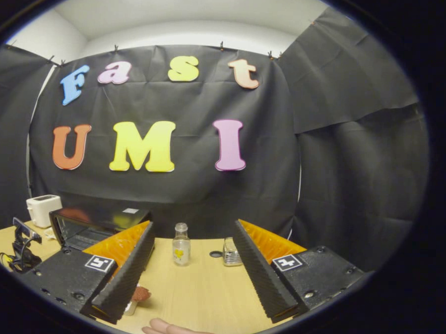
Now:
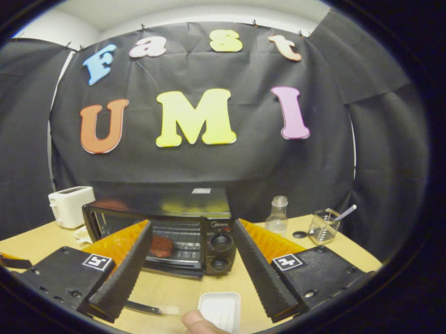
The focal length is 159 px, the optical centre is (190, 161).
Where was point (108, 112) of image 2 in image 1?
[75, 135]
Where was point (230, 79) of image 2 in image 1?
[179, 110]
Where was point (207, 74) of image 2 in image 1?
[158, 105]
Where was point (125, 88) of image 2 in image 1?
[90, 113]
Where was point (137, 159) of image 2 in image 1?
[94, 178]
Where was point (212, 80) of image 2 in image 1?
[162, 112]
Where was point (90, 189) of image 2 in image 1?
[58, 198]
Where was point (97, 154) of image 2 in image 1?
[65, 170]
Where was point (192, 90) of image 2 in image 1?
[143, 121]
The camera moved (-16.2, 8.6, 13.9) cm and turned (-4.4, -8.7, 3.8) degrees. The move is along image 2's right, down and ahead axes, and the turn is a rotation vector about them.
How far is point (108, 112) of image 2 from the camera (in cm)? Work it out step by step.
In image 1: (75, 135)
Lens distortion: too large to triangulate
Estimated depth ≈ 70.6 cm
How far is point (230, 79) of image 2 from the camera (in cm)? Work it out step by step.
In image 1: (179, 110)
Lens distortion: too large to triangulate
Estimated depth ≈ 66.9 cm
